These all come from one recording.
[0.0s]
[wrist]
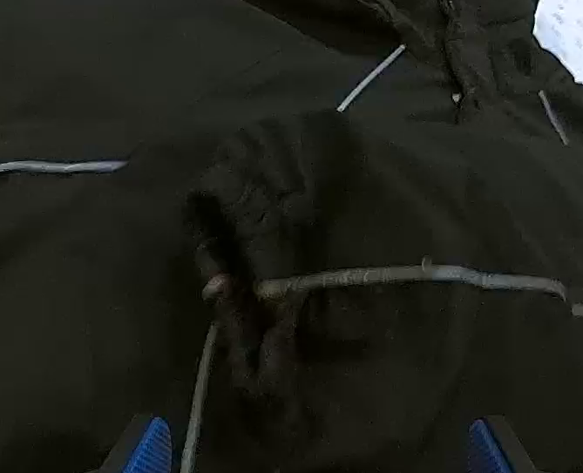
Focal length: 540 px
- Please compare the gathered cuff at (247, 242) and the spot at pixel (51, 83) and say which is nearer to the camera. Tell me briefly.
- The gathered cuff at (247, 242) is nearer.
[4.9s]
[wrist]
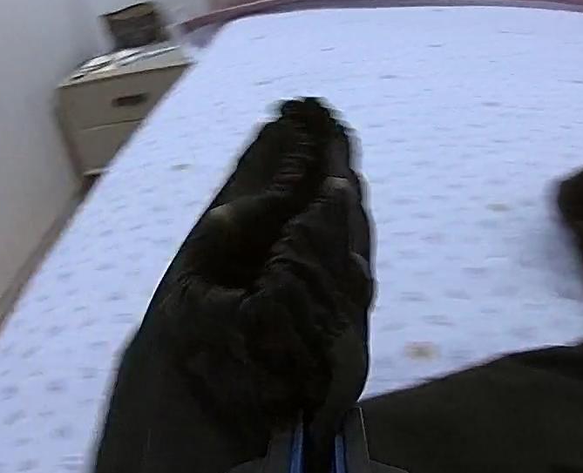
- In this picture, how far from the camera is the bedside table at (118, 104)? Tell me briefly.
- Estimated at 166.6 centimeters.
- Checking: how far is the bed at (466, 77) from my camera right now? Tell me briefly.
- Its depth is about 91.4 centimeters.
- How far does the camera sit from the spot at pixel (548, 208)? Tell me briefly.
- Looks like 56.8 centimeters.
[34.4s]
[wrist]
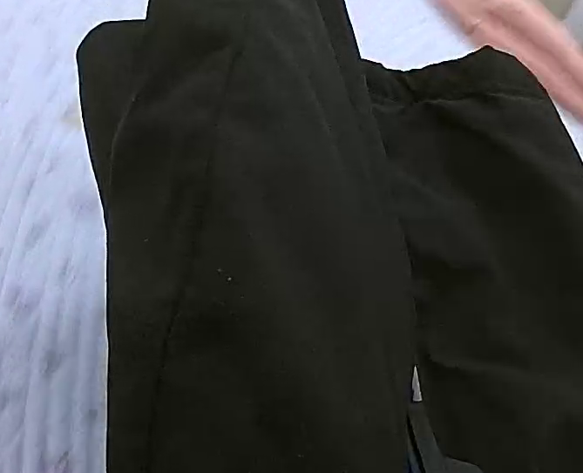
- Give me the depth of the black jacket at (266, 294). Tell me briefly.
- Close to 8.3 centimeters.
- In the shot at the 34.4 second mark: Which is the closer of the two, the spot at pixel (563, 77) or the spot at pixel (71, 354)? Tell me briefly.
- It's the spot at pixel (71, 354).
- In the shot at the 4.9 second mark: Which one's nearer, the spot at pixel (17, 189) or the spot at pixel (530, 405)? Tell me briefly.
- It looks like the spot at pixel (530, 405) is nearer.
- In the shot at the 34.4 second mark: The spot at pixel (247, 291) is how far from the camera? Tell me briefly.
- Somewhere near 8.3 centimeters.
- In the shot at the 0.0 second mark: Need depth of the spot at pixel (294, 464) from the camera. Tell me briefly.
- Roughly 17.0 centimeters.
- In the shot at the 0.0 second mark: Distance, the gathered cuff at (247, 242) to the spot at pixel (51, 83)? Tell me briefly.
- Roughly 11.7 centimeters in a straight line.
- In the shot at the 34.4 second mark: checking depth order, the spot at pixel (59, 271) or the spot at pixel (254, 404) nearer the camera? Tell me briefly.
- I'd say the spot at pixel (254, 404).
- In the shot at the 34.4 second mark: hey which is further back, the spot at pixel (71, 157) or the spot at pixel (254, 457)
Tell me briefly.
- The spot at pixel (71, 157) is more distant.
